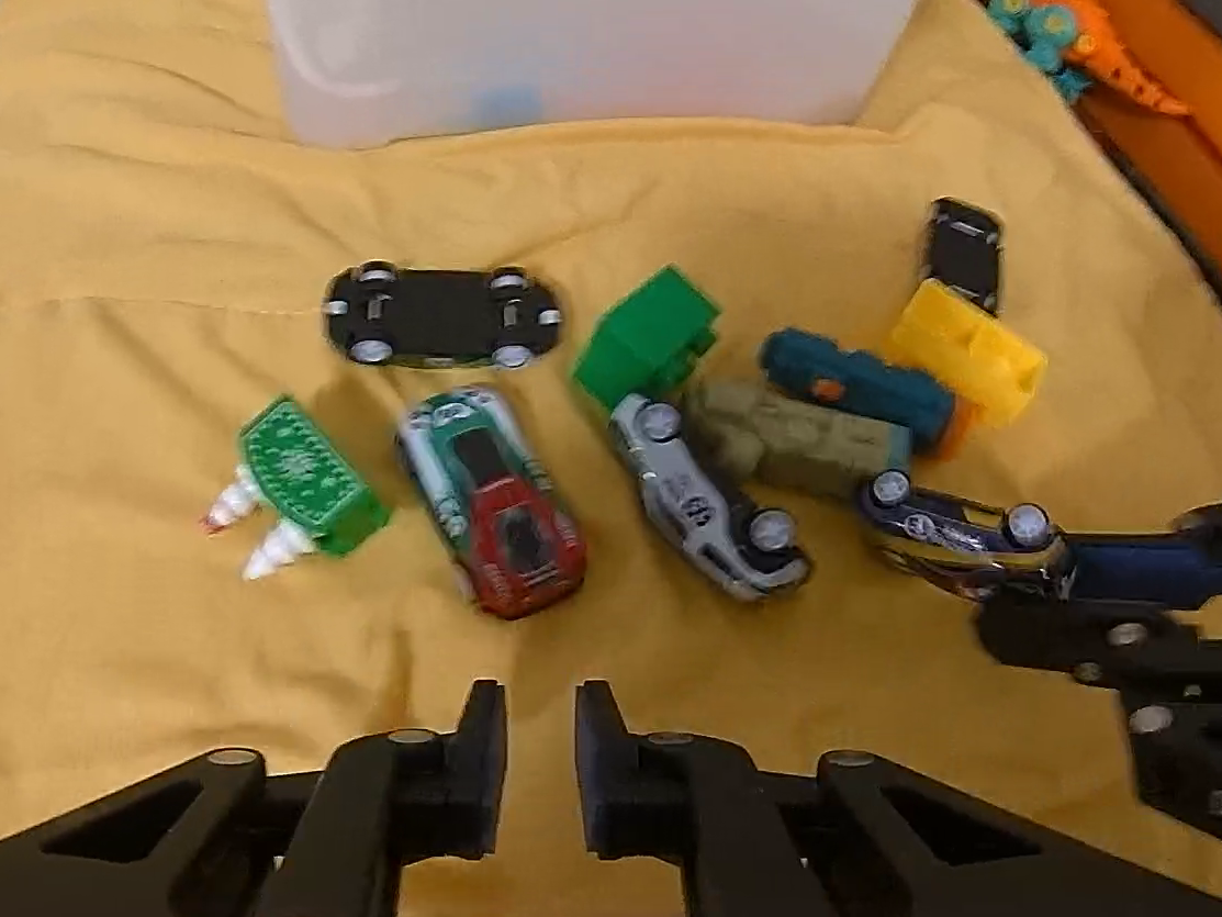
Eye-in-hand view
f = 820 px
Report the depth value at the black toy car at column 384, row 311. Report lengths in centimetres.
Depth: 21.1 centimetres.

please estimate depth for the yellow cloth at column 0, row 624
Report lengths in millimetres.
It's about 171 millimetres away.

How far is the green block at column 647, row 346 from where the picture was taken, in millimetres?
197 millimetres.

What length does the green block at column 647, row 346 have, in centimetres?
3.9 centimetres or so.

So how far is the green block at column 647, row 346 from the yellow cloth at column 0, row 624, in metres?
approx 0.177 metres

